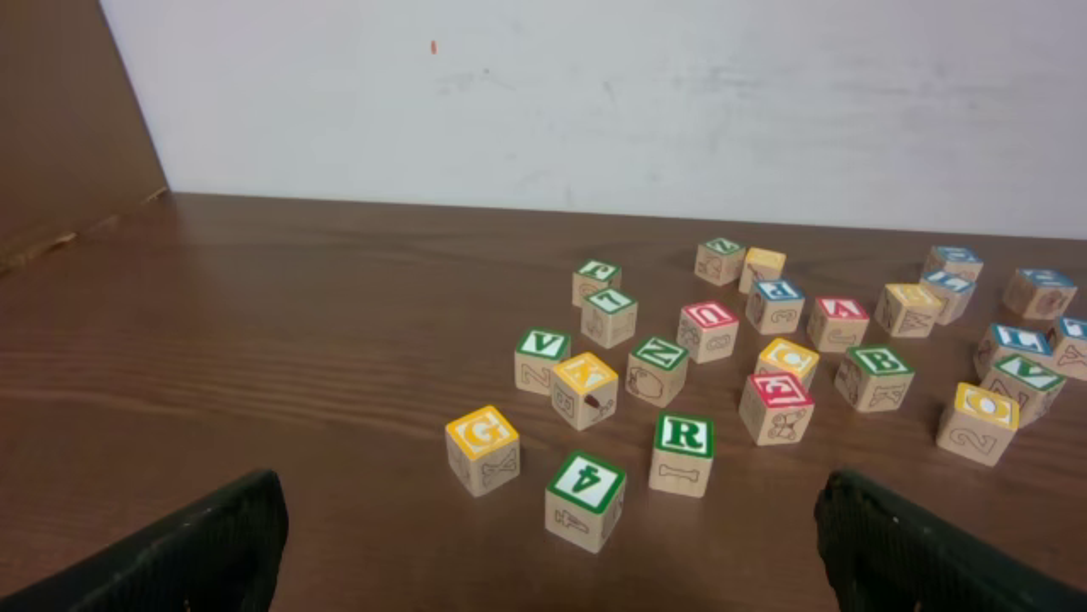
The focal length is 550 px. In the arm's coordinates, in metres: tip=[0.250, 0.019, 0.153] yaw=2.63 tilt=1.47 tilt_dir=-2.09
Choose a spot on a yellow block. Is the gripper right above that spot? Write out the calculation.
Yellow block: at (481, 432)
Where the gripper would land: below the image
Error right in the image ≈ -0.031 m
Error up in the image ≈ 0.150 m
Image right, in the arm's axes = (cos(yaw), sin(yaw)) = (cos(2.63), sin(2.63)) = (-0.872, 0.490)
Image up, in the arm's axes = (-sin(yaw), cos(yaw)) = (-0.490, -0.872)
Move = error right × image right + error up × image up = -0.031 × (-0.872, 0.490) + 0.150 × (-0.490, -0.872) = (-0.046, -0.146) m
Goal = tip + move = (0.250, 0.019) + (-0.046, -0.146) = (0.204, -0.127) m
Distance to move = √((-0.046)² + (-0.146)²) = 0.153 m
Lined up (within 0.02 m)? 0.153 ≥ 0.02, so no
